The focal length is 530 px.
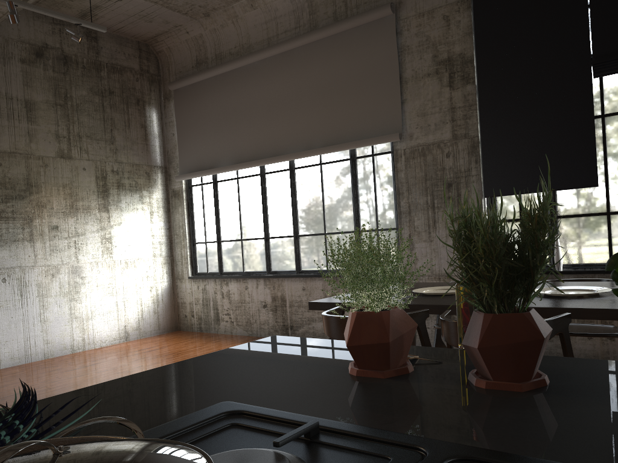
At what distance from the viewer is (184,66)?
946 cm

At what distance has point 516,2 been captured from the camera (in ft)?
19.9

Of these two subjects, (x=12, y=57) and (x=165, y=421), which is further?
(x=12, y=57)

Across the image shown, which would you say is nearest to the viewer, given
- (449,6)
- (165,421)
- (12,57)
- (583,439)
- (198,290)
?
(583,439)

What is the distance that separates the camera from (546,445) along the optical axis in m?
0.62

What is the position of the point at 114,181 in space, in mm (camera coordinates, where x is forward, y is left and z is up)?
(9015, 3270, 1130)

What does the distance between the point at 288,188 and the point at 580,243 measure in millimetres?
4202

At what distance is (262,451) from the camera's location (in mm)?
629

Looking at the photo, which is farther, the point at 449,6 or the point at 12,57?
the point at 12,57

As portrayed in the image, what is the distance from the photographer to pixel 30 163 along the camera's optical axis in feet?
25.9

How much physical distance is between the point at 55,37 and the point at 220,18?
101 inches

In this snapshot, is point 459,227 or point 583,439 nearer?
point 583,439

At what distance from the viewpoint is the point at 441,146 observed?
6670mm

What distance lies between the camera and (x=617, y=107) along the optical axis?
18.4 feet

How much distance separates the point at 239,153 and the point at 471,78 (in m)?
3.88

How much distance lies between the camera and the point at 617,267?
2.49ft

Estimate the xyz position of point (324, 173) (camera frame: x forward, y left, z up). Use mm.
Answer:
(7892, -227, 1114)

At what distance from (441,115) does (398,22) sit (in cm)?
139

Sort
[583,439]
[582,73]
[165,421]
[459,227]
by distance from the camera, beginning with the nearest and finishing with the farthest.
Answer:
[583,439] < [165,421] < [459,227] < [582,73]

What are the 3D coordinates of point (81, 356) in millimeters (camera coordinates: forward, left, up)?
(7996, 3396, -1614)

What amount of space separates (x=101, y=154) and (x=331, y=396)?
8.87 metres

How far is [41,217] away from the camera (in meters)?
8.01

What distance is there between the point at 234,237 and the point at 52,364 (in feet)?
11.0
